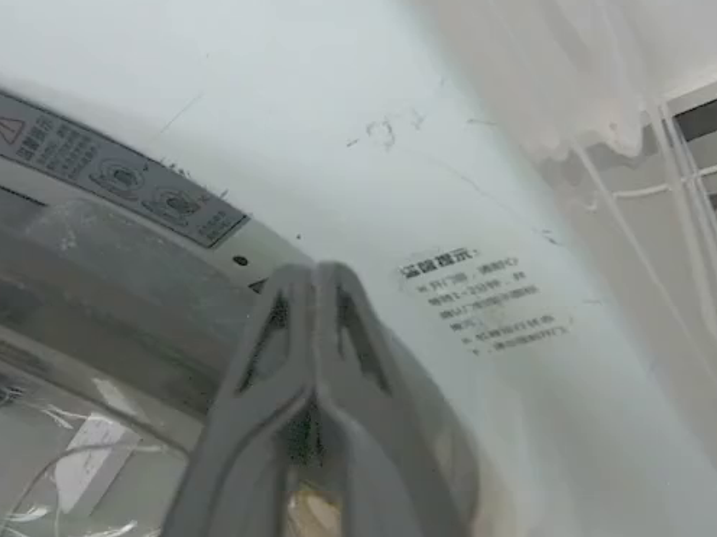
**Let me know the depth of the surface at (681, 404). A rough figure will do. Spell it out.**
two hundred eleven millimetres

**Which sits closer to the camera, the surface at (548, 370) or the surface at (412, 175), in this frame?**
the surface at (412, 175)

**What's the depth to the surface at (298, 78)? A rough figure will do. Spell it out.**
one hundred thirty-eight millimetres

